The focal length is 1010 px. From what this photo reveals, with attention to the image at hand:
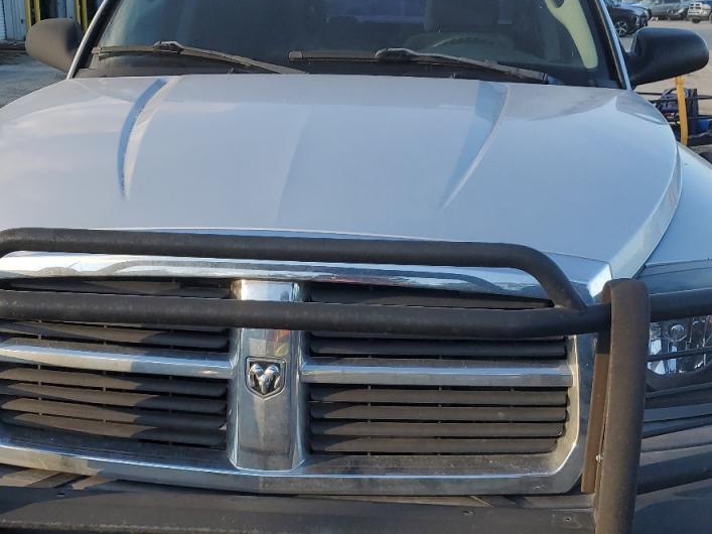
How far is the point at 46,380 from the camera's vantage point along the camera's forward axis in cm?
190

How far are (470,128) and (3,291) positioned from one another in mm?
1141

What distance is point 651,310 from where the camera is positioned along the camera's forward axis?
1718 millimetres

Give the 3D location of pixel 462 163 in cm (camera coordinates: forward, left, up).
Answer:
(214, -22, 21)

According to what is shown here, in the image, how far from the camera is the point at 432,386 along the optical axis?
183cm

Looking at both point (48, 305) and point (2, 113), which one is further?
point (2, 113)

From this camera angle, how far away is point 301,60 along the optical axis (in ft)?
10.4

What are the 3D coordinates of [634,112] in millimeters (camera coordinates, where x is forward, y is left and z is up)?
(2785, -752, 415)

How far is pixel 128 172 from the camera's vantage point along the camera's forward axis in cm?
209

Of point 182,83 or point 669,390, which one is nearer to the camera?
point 669,390

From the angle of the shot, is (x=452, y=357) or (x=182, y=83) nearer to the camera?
(x=452, y=357)

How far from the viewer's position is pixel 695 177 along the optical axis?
8.31ft

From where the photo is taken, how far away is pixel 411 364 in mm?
1838

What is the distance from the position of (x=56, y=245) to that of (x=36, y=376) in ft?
1.03

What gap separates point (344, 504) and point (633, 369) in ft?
1.81

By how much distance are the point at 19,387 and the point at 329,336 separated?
614 millimetres

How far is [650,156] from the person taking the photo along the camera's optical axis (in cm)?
236

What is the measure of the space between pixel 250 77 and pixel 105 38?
0.85 meters

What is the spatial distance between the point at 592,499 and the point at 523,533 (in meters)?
0.16

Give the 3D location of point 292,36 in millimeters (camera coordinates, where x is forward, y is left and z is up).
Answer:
(3310, 206, 740)

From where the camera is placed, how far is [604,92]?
3.02 m
